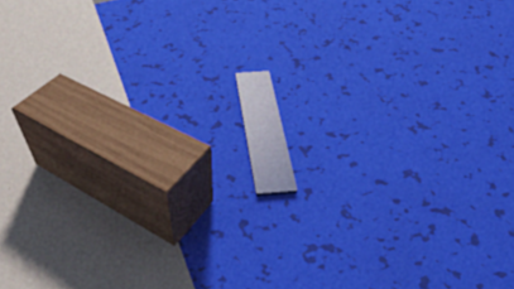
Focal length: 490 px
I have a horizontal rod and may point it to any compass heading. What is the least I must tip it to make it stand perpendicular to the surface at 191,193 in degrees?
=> about 0 deg
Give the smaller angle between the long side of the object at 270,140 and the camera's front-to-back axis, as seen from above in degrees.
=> about 11 deg
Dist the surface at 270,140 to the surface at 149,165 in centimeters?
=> about 12.1 cm
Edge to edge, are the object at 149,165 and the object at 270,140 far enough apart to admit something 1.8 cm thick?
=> yes
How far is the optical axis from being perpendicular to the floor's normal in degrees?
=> about 45 deg
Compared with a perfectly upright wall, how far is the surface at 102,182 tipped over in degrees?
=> about 0 deg
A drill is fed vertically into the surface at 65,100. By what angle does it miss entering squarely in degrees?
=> about 0 deg
